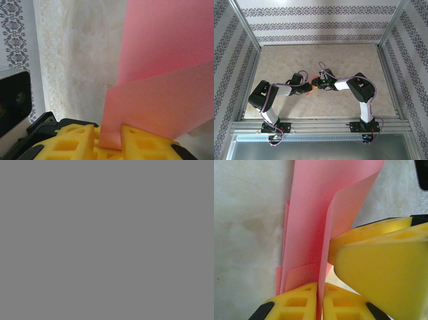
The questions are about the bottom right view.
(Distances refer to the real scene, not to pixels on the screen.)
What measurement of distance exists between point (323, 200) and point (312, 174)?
0.02 metres

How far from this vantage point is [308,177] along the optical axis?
0.09m

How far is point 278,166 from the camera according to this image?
0.249 feet

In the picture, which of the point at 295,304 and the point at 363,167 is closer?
the point at 295,304

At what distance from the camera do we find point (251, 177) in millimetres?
67

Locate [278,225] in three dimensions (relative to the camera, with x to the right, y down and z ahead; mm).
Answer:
(-24, -9, 77)

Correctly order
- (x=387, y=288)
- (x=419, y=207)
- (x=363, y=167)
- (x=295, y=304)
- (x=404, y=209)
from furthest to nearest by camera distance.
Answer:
(x=419, y=207) > (x=404, y=209) > (x=363, y=167) > (x=295, y=304) > (x=387, y=288)

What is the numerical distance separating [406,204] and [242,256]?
10.23 inches

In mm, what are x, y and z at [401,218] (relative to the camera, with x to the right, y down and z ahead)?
(60, -16, 95)

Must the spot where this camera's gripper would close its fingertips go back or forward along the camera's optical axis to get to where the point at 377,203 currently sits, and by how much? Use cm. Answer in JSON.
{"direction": "forward", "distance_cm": 6.3}

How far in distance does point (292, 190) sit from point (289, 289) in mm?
62

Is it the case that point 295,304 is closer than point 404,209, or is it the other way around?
point 295,304

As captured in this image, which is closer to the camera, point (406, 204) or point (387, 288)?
point (387, 288)

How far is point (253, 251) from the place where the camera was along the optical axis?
0.07m

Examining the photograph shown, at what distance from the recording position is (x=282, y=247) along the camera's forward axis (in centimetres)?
8.0

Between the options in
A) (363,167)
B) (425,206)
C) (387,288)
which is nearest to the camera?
(387,288)

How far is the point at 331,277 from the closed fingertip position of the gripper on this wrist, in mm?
20

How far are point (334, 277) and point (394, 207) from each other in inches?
5.87

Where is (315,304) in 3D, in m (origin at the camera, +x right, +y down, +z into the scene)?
(-0.002, 0.030, 0.063)

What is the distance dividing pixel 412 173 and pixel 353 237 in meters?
0.25

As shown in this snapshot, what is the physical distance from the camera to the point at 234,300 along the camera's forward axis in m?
0.07

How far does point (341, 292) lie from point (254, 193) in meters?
0.07

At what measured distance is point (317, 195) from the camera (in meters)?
0.09

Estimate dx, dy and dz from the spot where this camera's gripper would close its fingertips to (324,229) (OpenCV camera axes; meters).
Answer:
(0.003, -0.043, 0.000)

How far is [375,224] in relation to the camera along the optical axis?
97mm

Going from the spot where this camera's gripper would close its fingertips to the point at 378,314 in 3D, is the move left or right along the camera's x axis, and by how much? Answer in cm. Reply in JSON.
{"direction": "right", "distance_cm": 2.4}

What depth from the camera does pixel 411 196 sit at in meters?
0.24
